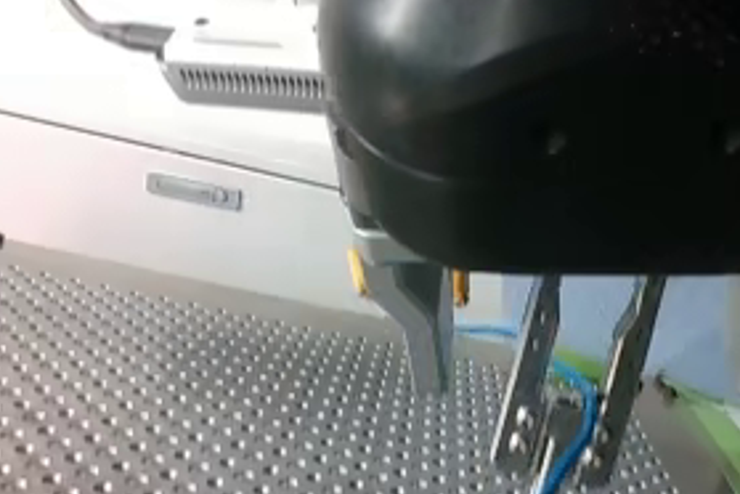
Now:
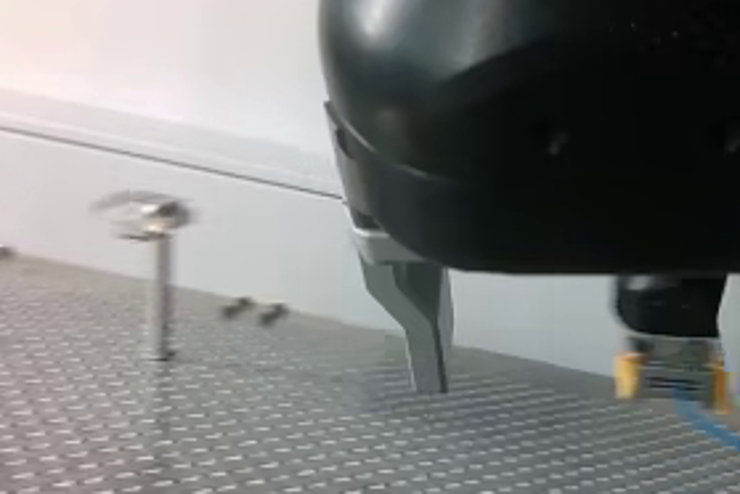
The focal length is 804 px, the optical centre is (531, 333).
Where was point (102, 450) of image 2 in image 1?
out of view
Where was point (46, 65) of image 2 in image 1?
out of view
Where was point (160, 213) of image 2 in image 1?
out of view
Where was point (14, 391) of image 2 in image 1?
out of view
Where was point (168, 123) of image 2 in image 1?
out of view
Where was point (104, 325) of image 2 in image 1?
out of view
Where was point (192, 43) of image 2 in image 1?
out of view
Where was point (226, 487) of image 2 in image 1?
out of view
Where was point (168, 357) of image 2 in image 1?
out of view
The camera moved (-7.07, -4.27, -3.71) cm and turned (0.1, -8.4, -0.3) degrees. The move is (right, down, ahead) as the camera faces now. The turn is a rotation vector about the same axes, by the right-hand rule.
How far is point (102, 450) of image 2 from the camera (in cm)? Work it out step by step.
Same point in image 1: out of view, so can't triangulate
Depth ≈ 43.0 cm
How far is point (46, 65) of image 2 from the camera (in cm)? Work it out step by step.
Same point in image 1: out of view, so can't triangulate
Depth ≈ 130.1 cm
